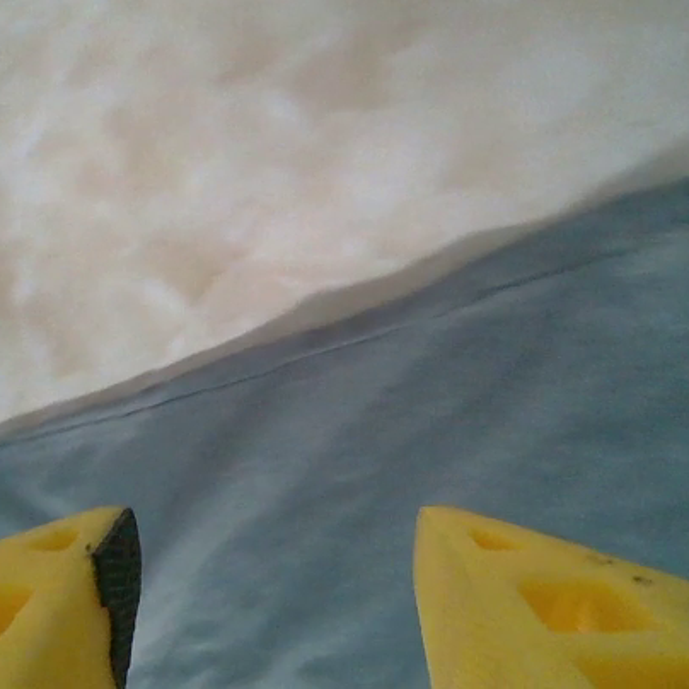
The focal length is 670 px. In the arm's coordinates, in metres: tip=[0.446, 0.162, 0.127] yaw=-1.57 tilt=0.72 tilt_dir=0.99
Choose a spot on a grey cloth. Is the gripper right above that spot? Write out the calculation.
Grey cloth: at (599, 386)
Where the gripper would land: (515, 386)
Error right in the image: about 0.022 m
Error up in the image: about 0.002 m
Image right, in the arm's axes = (cos(yaw), sin(yaw)) = (cos(-1.57), sin(-1.57)) = (0.001, -1.000)
Image up, in the arm's axes = (-sin(yaw), cos(yaw)) = (1.000, 0.001)
Move = error right * image right + error up * image up = 0.022 * (0.001, -1.000) + 0.002 * (1.000, 0.001) = (0.002, -0.022) m
Goal = tip + move = (0.446, 0.162) + (0.002, -0.022) = (0.448, 0.140) m
Length of the move = sqrt(0.002^2 + (-0.022)^2) = 0.022 m
Lined up (within 0.02 m)? 0.022 >= 0.02, so no
